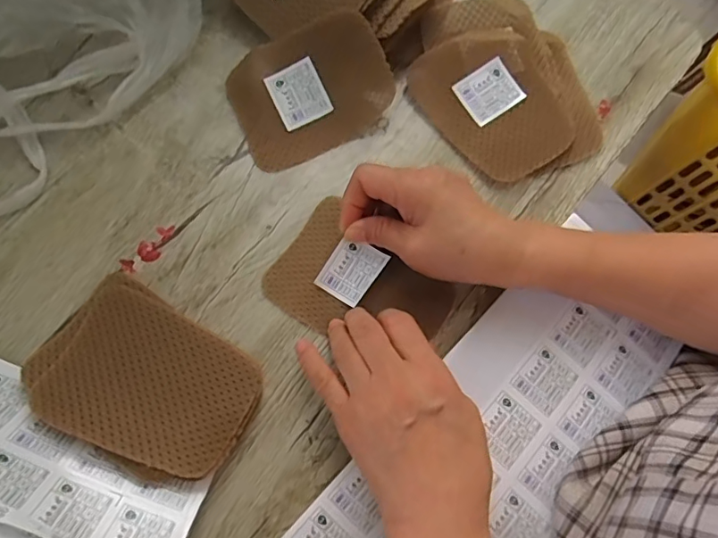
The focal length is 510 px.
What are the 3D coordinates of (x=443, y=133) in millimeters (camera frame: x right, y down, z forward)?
(68, -109, 412)

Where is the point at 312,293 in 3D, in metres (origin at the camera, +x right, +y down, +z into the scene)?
(-0.034, 0.017, 0.368)

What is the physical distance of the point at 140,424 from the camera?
1.045 feet

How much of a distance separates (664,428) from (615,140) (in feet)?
0.804

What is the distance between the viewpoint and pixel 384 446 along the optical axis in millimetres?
281

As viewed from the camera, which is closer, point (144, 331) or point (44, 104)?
point (144, 331)

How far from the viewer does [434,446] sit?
0.277 meters

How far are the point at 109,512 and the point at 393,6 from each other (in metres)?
0.396

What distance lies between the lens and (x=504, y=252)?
1.046 ft

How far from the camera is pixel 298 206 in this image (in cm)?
39.0

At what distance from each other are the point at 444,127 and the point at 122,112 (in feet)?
0.841

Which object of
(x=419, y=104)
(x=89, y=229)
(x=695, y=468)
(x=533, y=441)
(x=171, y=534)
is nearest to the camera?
(x=695, y=468)

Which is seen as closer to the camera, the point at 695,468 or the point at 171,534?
the point at 695,468

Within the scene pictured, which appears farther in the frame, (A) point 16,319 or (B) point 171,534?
(A) point 16,319

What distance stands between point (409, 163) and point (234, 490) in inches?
10.61

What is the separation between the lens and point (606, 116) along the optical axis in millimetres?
429

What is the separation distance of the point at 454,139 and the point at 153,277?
25.3 centimetres

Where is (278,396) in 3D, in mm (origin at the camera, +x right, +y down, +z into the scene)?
(-55, 88, 350)

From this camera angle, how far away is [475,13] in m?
0.423

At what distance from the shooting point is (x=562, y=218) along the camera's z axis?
400 mm

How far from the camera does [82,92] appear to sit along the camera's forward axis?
0.408 metres

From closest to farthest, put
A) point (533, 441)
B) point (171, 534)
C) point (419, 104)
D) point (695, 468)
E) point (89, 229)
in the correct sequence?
point (695, 468)
point (171, 534)
point (533, 441)
point (89, 229)
point (419, 104)

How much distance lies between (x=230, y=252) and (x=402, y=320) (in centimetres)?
14.4
